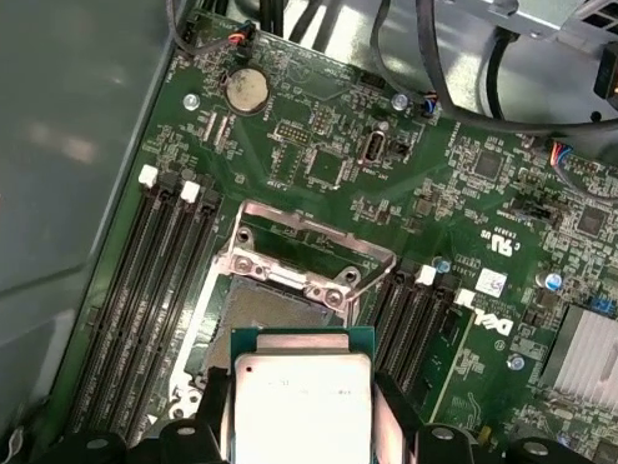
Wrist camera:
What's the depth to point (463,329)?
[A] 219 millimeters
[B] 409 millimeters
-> A
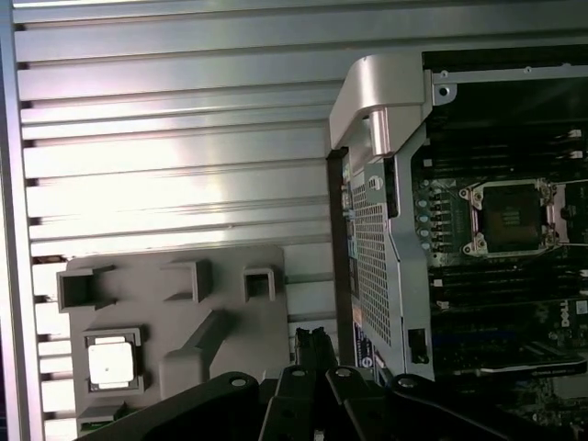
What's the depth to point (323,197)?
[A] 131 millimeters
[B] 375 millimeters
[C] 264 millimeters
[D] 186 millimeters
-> B
